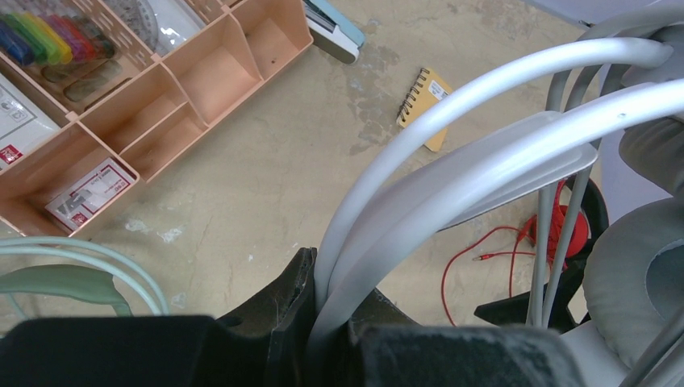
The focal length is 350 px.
From the lens, pixel [156, 318] is about 34mm away.
Comparing pixel [120, 305] and pixel [264, 22], the smaller distance from the camera belongs to pixel [120, 305].
In camera coordinates, pixel [129, 210] has a depth of 351mm.
The z-distance from the camera to pixel [281, 351] is 61mm.
Along the camera's viewing axis, pixel [129, 295] is 346mm out.
